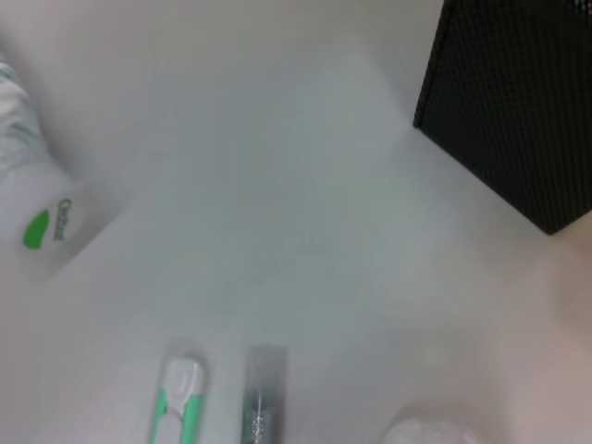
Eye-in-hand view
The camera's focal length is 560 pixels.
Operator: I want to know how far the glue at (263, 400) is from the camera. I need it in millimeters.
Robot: 208
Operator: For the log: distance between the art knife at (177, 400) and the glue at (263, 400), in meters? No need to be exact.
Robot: 0.03
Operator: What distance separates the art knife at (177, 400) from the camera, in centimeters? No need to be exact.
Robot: 21
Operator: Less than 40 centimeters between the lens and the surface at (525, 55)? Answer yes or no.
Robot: Yes.
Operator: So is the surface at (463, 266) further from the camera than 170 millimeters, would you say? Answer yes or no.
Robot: Yes.
